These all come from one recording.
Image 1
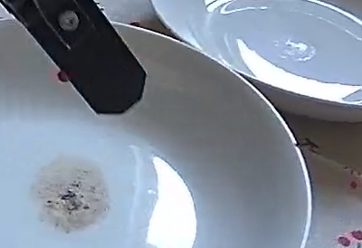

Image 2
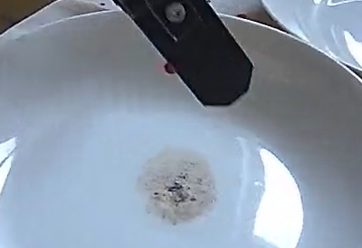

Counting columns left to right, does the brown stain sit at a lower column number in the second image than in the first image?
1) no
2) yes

1)

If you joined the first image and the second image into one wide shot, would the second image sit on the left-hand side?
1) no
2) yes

2)

